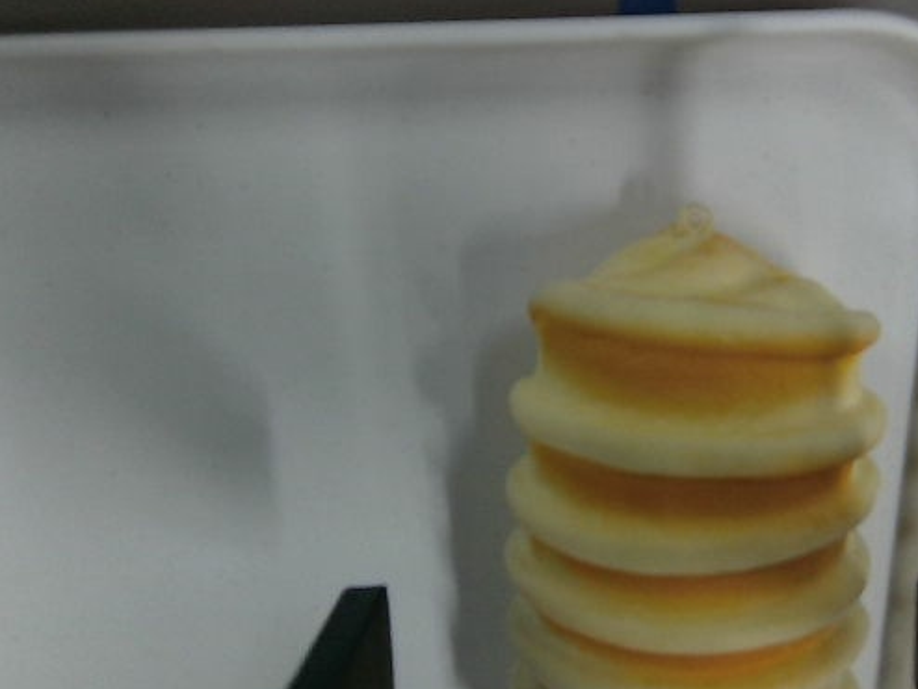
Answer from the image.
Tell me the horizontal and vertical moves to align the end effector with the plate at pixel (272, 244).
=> 2.7 inches left, then 2.6 inches up
